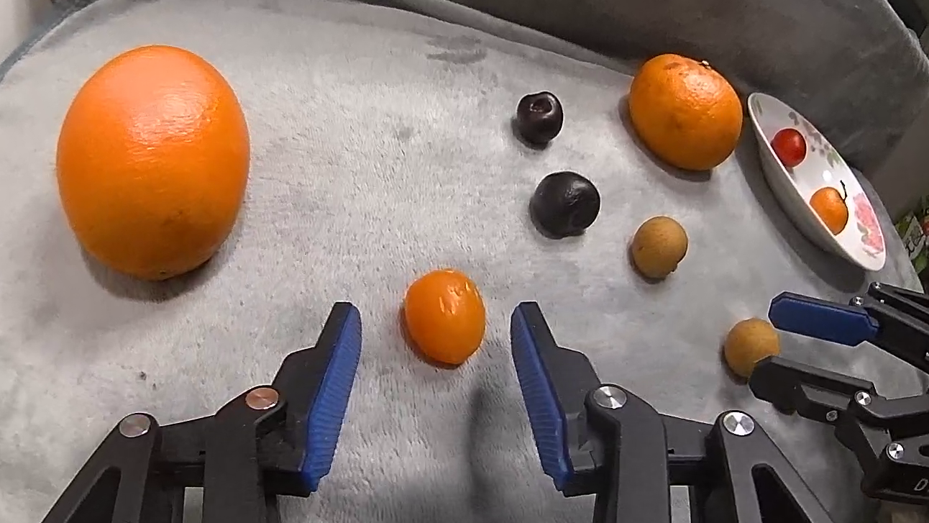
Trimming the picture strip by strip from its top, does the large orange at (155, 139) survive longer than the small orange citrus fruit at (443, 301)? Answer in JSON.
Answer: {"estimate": "no"}
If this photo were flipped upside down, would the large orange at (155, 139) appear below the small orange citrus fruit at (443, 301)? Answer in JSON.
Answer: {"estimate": "yes"}
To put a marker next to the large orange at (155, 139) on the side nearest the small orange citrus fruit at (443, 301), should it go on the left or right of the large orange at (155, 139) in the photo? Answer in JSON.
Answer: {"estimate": "right"}
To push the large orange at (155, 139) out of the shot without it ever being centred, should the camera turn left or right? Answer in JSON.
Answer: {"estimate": "right"}
